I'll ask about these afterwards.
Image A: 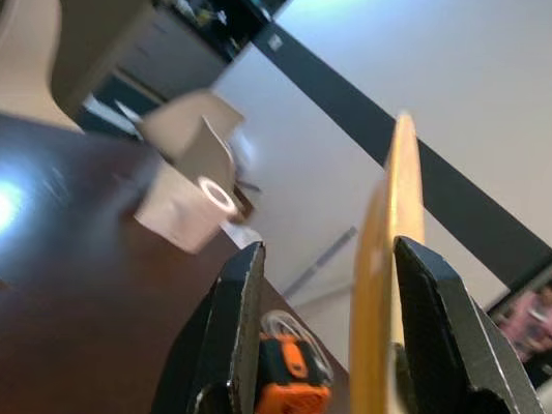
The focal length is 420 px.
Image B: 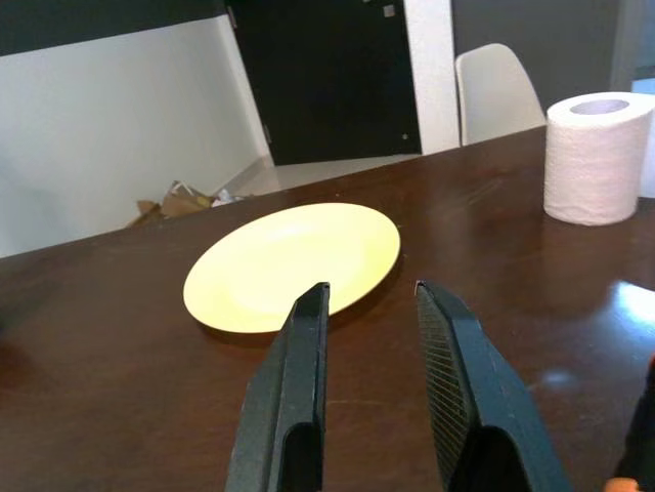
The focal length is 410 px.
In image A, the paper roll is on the left.
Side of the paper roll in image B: right.
